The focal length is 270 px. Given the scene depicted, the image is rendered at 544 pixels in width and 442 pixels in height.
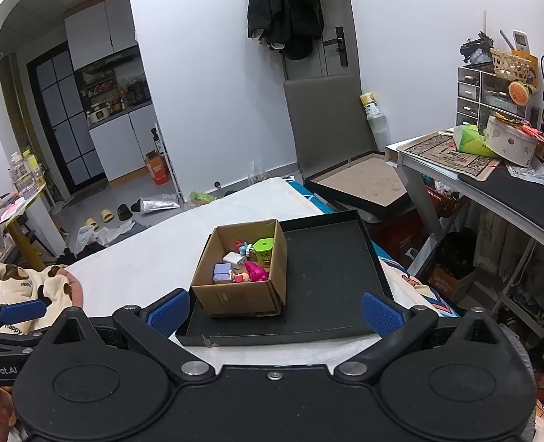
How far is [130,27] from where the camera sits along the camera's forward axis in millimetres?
2005

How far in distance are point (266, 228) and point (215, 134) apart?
131.9 centimetres

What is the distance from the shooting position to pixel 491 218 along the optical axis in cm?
56.3

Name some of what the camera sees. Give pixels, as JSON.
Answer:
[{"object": "cluttered bench", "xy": [507, 192]}, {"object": "spotted blanket", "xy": [19, 280]}]

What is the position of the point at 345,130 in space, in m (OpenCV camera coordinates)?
(0.314, -0.387, 1.075)

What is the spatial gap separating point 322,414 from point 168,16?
1848 millimetres

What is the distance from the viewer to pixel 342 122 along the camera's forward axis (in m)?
1.064

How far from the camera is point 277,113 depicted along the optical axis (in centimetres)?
182.1

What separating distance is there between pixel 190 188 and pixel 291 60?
44.41 inches

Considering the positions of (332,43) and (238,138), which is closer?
(332,43)

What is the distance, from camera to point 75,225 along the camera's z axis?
6.845 ft

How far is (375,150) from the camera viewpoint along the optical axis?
114.4 centimetres

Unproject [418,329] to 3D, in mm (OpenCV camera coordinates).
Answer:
(49, 36, 75)

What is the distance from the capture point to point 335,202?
0.858 m

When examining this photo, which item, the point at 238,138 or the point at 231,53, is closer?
the point at 231,53

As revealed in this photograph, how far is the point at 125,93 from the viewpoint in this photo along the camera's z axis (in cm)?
252.6

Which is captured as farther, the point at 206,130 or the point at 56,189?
the point at 56,189

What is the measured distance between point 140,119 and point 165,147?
1.226 meters
